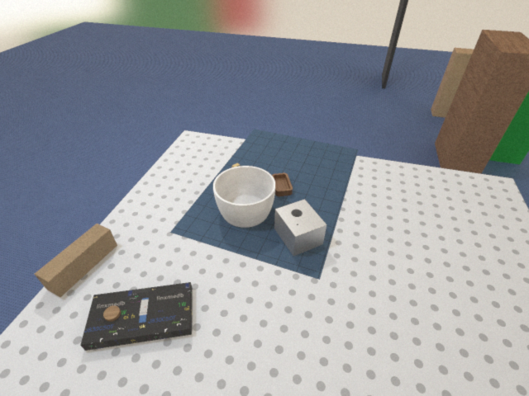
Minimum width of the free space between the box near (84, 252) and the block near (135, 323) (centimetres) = 7.1 centimetres
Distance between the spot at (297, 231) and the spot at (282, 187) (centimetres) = 22.7 centimetres
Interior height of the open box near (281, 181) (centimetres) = 1.3 centimetres
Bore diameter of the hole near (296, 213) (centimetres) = 2.6 centimetres
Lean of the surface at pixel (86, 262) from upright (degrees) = 0 deg
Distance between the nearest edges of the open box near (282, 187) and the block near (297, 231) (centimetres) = 9.2 centimetres
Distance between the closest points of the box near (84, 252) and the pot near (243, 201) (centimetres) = 23.8 centimetres
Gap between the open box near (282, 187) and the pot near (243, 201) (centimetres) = 3.1 centimetres
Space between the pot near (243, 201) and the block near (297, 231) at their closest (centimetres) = 2.3 centimetres
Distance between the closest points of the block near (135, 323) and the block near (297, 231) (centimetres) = 22.6 centimetres
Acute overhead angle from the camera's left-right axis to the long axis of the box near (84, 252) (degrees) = 63 deg
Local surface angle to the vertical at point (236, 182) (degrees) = 9 deg
